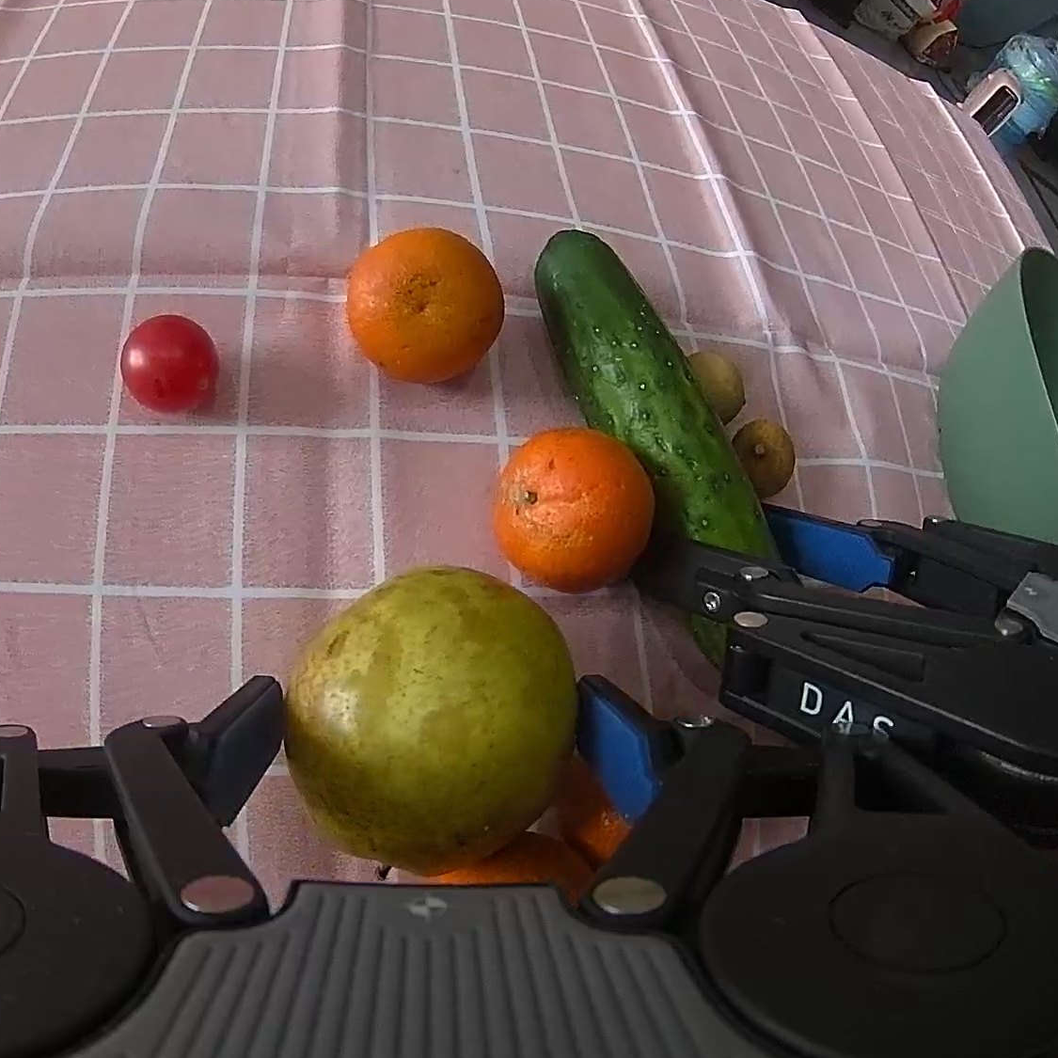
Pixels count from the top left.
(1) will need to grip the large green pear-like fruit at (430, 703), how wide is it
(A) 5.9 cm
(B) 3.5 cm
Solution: (A) 5.9 cm
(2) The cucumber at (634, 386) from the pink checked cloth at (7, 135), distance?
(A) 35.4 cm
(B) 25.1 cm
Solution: (B) 25.1 cm
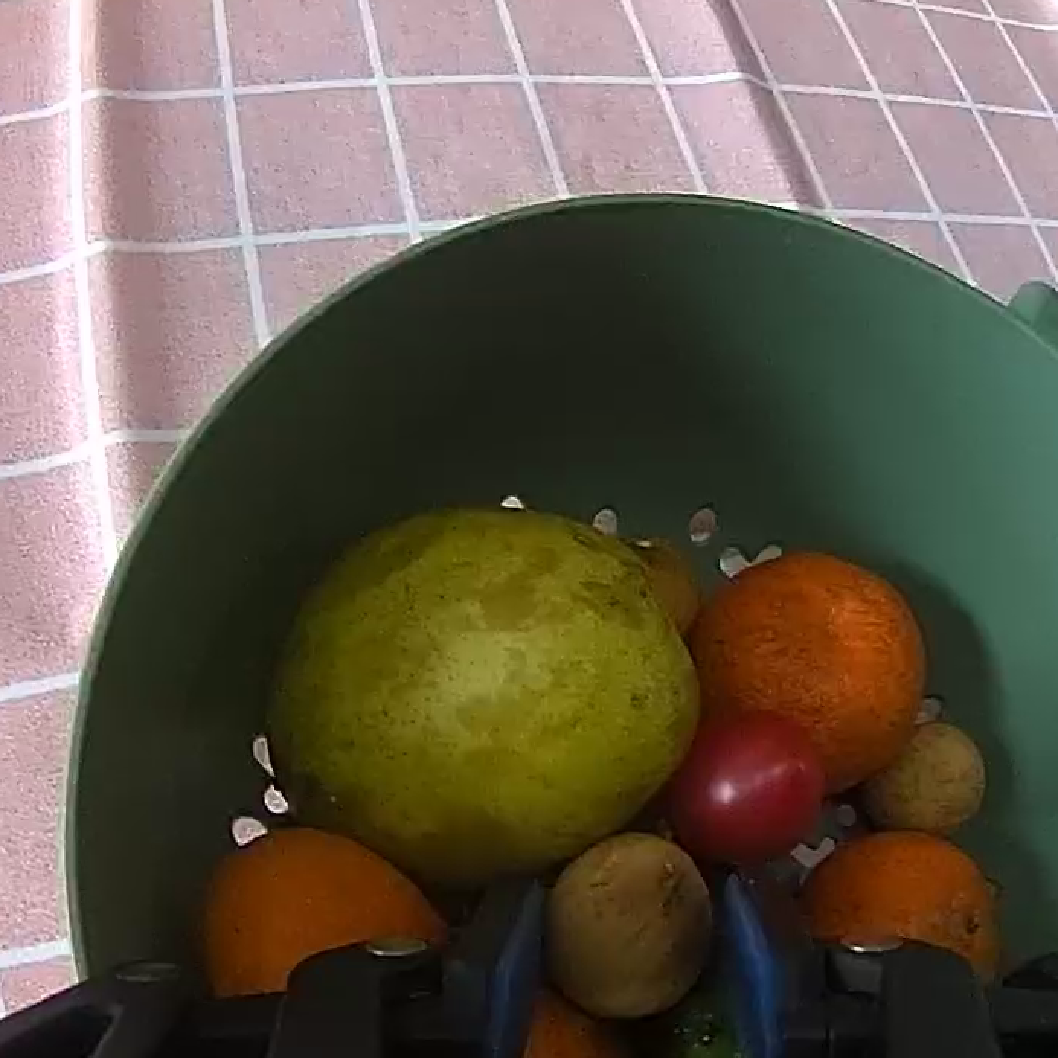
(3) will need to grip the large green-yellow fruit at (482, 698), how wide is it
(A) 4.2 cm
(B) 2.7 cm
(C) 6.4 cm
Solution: (C) 6.4 cm
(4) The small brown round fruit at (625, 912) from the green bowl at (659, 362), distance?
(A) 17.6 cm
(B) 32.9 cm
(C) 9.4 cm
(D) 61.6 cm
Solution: (C) 9.4 cm
